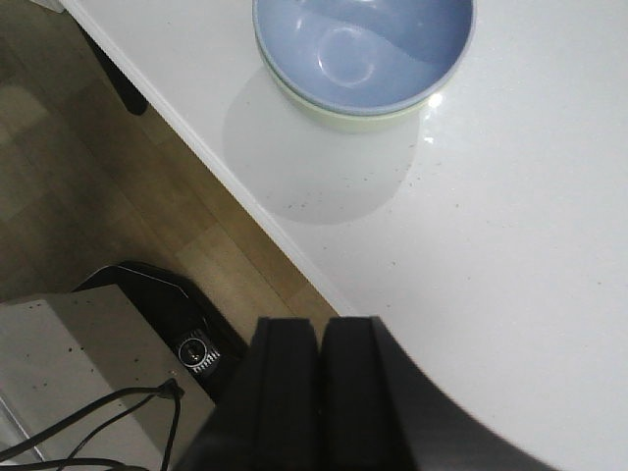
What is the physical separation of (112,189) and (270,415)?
47.29 inches

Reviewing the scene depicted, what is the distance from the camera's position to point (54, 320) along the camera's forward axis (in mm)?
666

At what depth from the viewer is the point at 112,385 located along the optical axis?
0.65m

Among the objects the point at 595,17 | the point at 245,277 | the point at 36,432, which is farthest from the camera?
the point at 245,277

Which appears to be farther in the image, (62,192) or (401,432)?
(62,192)

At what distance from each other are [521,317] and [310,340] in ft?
0.88

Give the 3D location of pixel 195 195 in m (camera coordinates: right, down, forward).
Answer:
(-0.279, -0.069, 1.172)

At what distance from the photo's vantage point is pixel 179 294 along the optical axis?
3.274 ft

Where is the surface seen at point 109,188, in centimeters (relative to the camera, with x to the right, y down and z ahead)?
(-48.8, -8.5, 117.7)

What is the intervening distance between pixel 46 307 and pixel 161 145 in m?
0.61

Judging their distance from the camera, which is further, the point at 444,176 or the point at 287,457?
the point at 444,176

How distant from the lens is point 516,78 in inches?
14.64

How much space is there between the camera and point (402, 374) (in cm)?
8.7

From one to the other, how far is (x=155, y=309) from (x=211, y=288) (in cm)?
17.3

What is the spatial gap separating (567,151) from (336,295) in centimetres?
20.1

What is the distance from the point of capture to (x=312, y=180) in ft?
1.14

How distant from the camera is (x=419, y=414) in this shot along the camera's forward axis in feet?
0.25

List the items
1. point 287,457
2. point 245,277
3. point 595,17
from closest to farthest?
1. point 287,457
2. point 595,17
3. point 245,277

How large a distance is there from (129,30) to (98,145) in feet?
3.01

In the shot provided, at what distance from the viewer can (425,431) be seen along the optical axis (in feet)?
0.24

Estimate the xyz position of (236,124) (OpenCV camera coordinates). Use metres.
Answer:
(-0.054, -0.074, 0.357)

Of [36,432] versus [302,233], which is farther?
[36,432]

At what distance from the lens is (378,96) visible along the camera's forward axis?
339mm
